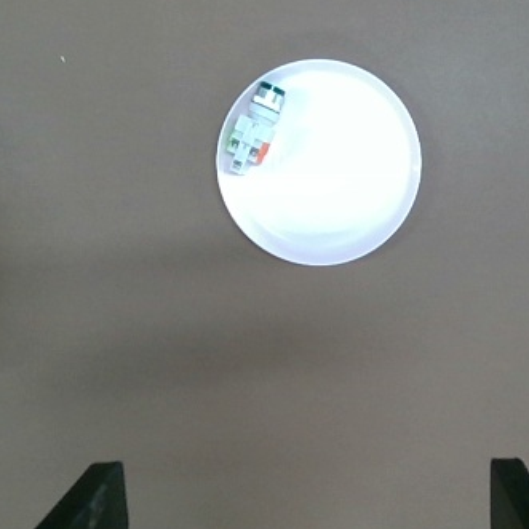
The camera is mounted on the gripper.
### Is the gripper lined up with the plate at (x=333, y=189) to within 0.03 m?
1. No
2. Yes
1. No

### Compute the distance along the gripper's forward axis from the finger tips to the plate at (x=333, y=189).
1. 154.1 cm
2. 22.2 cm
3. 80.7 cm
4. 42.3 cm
4. 42.3 cm

